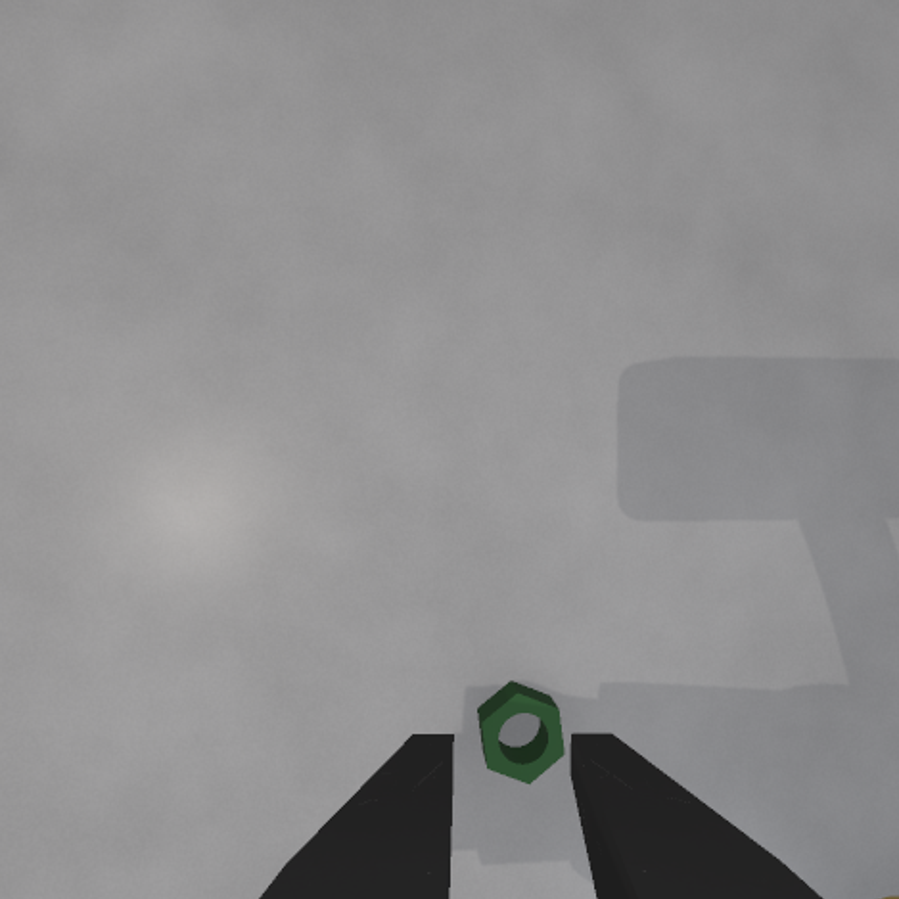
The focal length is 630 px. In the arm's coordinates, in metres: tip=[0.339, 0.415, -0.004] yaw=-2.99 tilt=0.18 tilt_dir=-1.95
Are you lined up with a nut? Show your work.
Nut: pixel (531, 752)
Going straight down, the gripper lands at: (497, 712)
Gap right in the picture ≈ 0.010 m
Gap up in the picture ≈ -0.012 m
Picture right, in the arm's axes = (cos(yaw), sin(yaw)) = (cos(-2.99), sin(-2.99)) = (-0.989, -0.151)
Picture up, in the arm's axes = (-sin(yaw), cos(yaw)) = (0.151, -0.989)
Move = gap right × picture right + gap up × picture up = 0.010 × (-0.989, -0.151) + (-0.012) × (0.151, -0.989) = (-0.012, 0.010) m
New position = tip + move = (0.339, 0.415) + (-0.012, 0.010) = (0.327, 0.425) m
Length of the move = √((-0.012)² + 0.010²) = 0.016 m
Lined up (within 0.02 m)? 0.016 < 0.02, so yes
